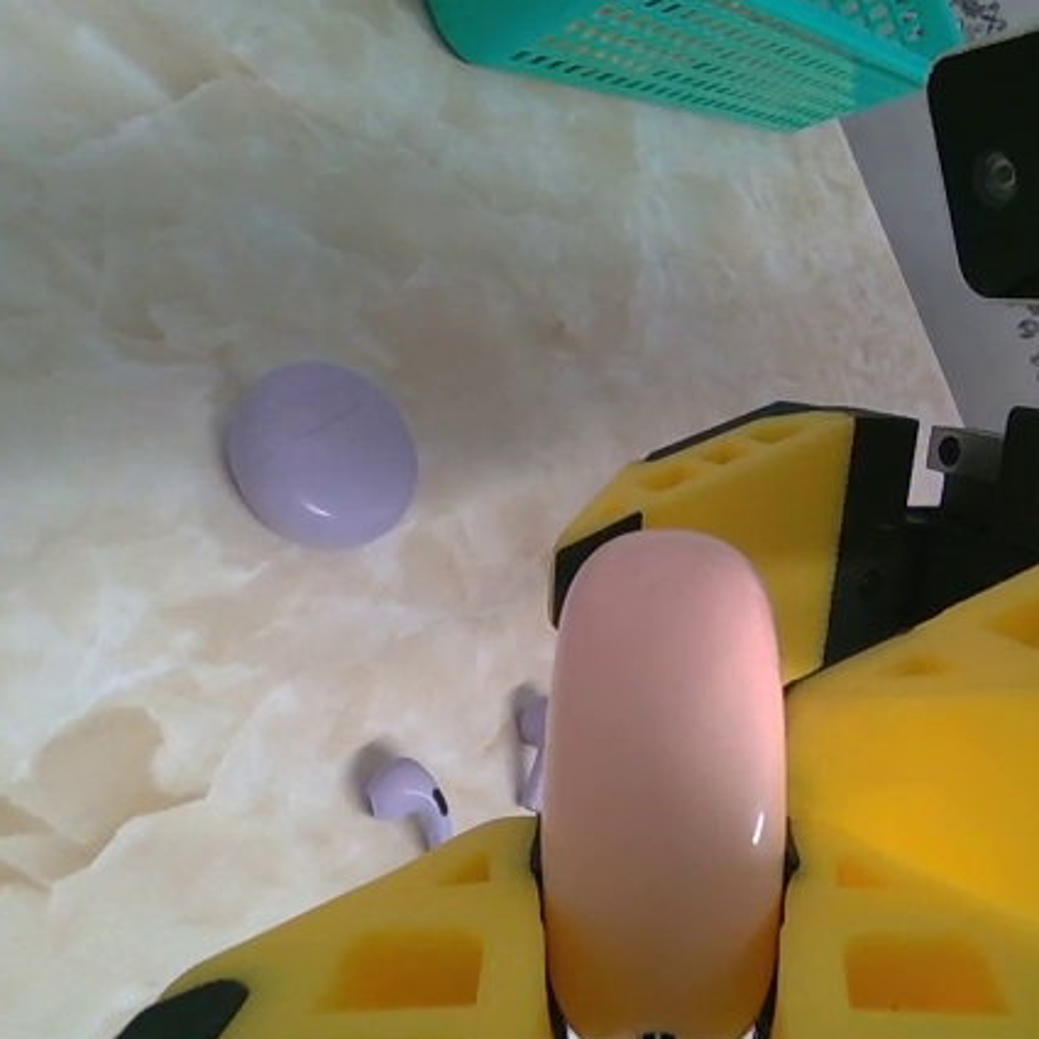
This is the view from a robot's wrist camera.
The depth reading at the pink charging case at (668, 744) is 7 cm.
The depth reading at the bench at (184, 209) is 25 cm.
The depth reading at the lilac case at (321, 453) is 24 cm.
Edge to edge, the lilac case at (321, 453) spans 5 cm.
